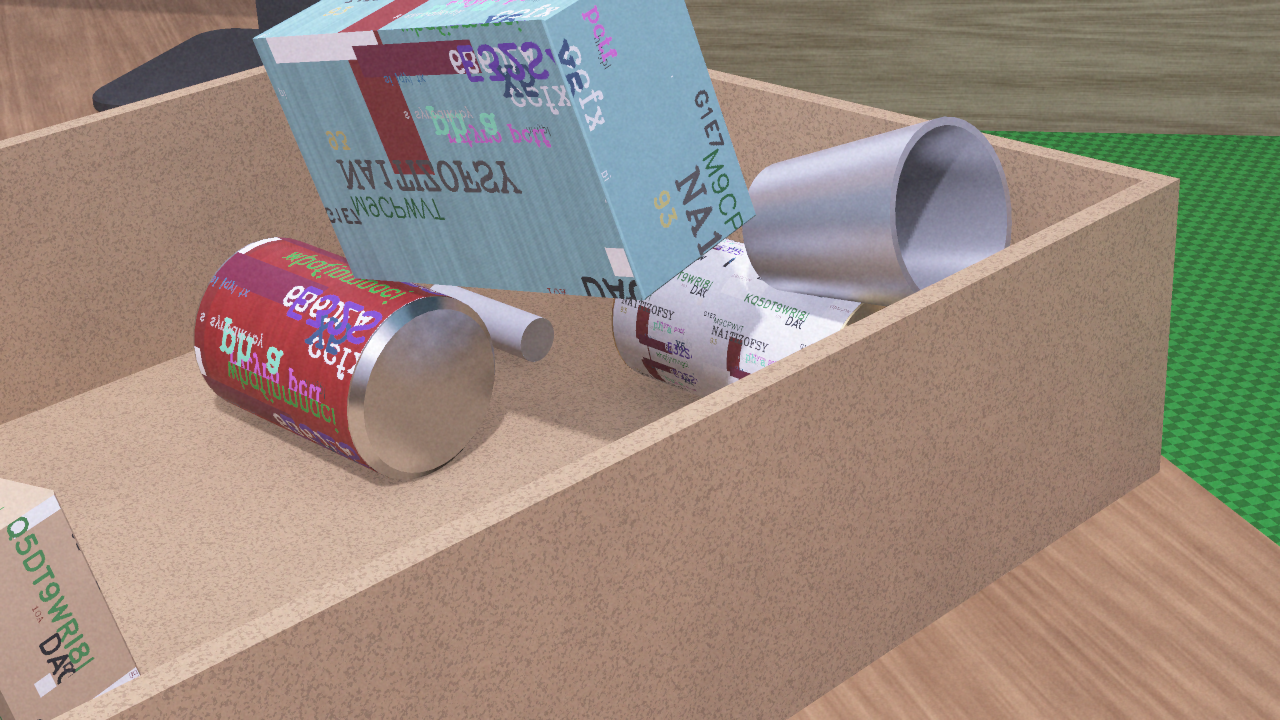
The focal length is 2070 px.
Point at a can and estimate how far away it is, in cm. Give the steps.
Location: (345, 356)
Edge pixels: (204, 291), (484, 415)
Size in pixels = sqrt((484 - 204)**2 + (415 - 291)**2) = 306 px
True size ~ 12.6 cm
Depth = focal length * true size / size in pixels = 2070 * 12.6 / 306 = 85.2 cm
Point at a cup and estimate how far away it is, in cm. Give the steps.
Location: (852, 221)
Edge pixels: (748, 257), (1007, 185)
Size in pixels = sqrt((1007 - 748)**2 + (257 - 185)**2) = 269 px
True size ~ 10.0 cm
Depth = focal length * true size / size in pixels = 2070 * 10.0 / 269 = 77.0 cm
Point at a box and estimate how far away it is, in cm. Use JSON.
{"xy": [511, 140], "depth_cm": 69.9}
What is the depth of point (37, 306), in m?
0.88
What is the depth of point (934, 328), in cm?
66.2
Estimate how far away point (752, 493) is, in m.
0.62
